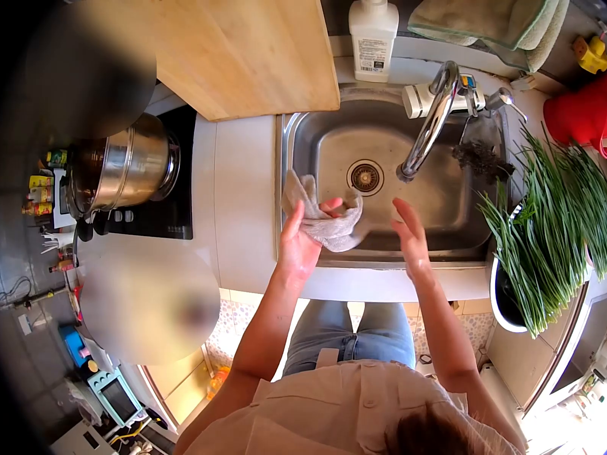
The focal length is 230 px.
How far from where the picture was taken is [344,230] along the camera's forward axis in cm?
33.4

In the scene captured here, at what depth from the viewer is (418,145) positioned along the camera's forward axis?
231mm

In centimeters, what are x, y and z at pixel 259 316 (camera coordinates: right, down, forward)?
(-6.9, 13.5, 33.6)

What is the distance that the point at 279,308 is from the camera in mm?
329

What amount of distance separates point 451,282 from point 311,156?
50.8cm

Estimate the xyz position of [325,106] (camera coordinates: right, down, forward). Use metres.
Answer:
(0.040, -0.253, 0.440)

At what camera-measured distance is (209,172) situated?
567 millimetres

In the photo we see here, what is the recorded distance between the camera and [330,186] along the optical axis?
26.69 inches

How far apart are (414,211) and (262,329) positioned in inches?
12.50

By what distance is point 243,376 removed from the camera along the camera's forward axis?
284 mm

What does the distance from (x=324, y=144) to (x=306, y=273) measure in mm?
431

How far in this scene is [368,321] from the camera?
0.615 meters

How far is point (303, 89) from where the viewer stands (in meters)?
0.393

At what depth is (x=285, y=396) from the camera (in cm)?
18.8

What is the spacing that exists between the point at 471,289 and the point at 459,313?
0.933m

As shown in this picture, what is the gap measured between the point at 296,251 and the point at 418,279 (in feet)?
0.650

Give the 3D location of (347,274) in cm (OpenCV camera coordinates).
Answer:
(35.5, 38.0, 184.0)
